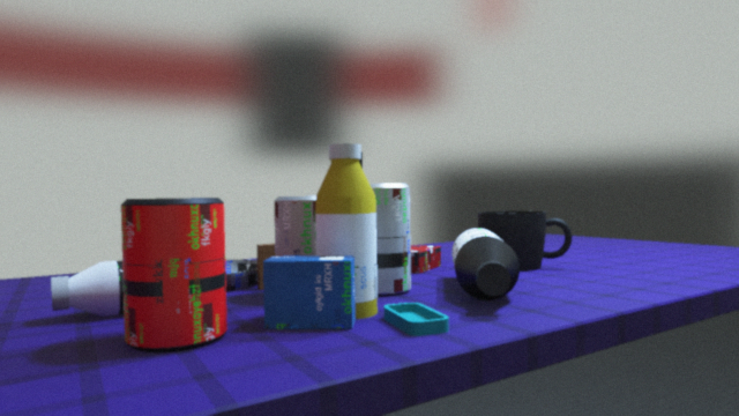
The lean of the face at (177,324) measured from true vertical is 0°.
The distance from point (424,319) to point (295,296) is 11 centimeters.
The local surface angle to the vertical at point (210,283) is 0°.
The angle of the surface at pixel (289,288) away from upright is 0°.
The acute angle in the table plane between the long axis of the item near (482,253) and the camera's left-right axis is 82°.
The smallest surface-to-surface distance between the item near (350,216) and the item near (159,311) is 9 centimeters.
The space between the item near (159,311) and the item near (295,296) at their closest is 3 centimeters.
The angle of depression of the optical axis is 1°.
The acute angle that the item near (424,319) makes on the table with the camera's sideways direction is 70°.
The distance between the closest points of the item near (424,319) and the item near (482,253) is 5 centimeters.
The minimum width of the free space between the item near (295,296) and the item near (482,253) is 11 centimeters.
